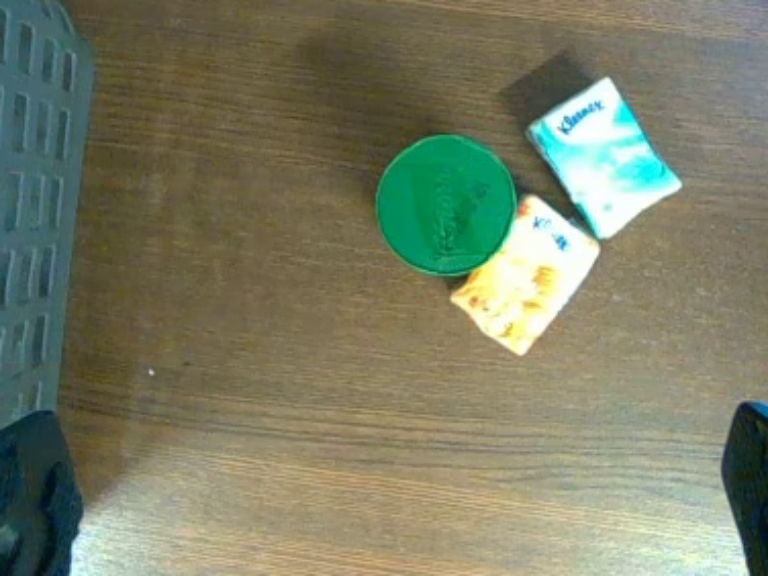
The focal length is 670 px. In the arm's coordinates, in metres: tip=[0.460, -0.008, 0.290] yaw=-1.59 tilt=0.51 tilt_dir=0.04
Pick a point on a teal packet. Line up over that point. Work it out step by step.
Teal packet: at (589, 137)
Going straight down, the gripper lands at: (417, 291)
Offset right in the image ≈ 0.093 m
Offset up in the image ≈ 0.087 m
Image right, in the arm's axes = (cos(yaw), sin(yaw)) = (cos(-1.59), sin(-1.59)) = (-0.019, -1.000)
Image up, in the arm's axes = (-sin(yaw), cos(yaw)) = (1.000, -0.019)
Move = offset right × image right + offset up × image up = 0.093 × (-0.019, -1.000) + 0.087 × (1.000, -0.019) = (0.085, -0.095) m
Goal = tip + move = (0.460, -0.008) + (0.085, -0.095) = (0.545, -0.103) m
Length of the move = √(0.085² + (-0.095)²) = 0.127 m
Lined up already (within 0.02 m)? 0.127 ≥ 0.02, so no
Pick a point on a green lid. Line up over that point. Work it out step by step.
Green lid: at (448, 201)
Going straight down, the gripper lands at: (417, 291)
Offset right in the image ≈ 0.015 m
Offset up in the image ≈ 0.049 m
Image right, in the arm's axes = (cos(yaw), sin(yaw)) = (cos(-1.59), sin(-1.59)) = (-0.019, -1.000)
Image up, in the arm's axes = (-sin(yaw), cos(yaw)) = (1.000, -0.019)
Move = offset right × image right + offset up × image up = 0.015 × (-0.019, -1.000) + 0.049 × (1.000, -0.019) = (0.049, -0.016) m
Goal = tip + move = (0.460, -0.008) + (0.049, -0.016) = (0.509, -0.024) m
Length of the move = √(0.049² + (-0.016)²) = 0.052 m
Lined up already (within 0.02 m)? 0.052 ≥ 0.02, so no
